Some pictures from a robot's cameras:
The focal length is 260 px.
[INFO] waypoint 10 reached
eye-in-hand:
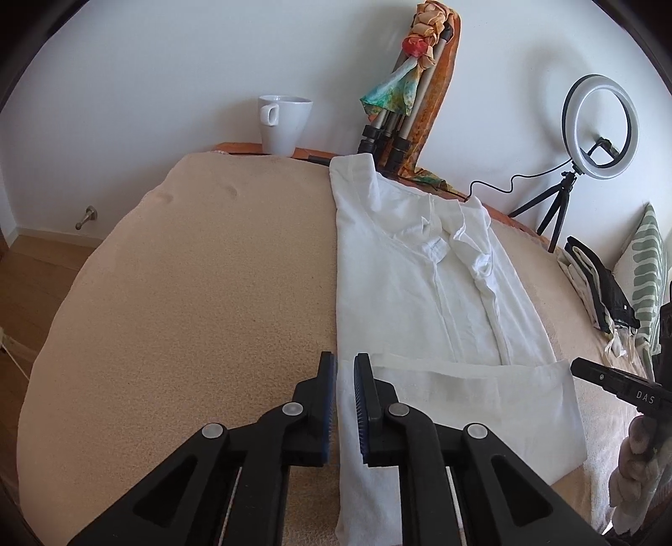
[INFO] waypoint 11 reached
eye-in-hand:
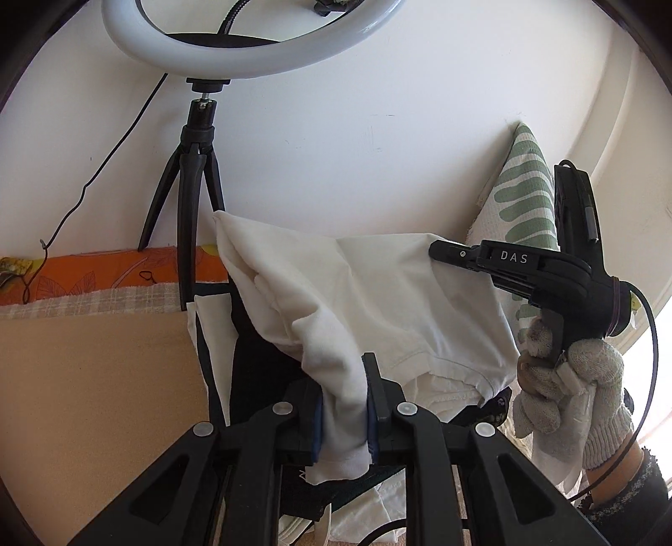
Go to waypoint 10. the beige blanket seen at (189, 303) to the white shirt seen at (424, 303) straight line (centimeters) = 17.6
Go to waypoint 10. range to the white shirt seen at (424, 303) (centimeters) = 19.9
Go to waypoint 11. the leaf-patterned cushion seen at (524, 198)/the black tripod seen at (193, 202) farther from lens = leaf-patterned cushion
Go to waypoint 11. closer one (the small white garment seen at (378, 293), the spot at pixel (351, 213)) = small white garment seen at (378, 293)
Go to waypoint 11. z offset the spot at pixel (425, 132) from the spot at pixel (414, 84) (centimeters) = 7.3
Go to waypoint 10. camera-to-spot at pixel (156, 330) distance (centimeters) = 13.5
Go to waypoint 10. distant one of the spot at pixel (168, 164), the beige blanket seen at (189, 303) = spot at pixel (168, 164)
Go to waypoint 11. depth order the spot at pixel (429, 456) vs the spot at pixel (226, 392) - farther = spot at pixel (226, 392)
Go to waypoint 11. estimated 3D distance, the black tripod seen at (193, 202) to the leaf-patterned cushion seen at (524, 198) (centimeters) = 57.4
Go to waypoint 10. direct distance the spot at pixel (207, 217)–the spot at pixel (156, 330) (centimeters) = 12.5
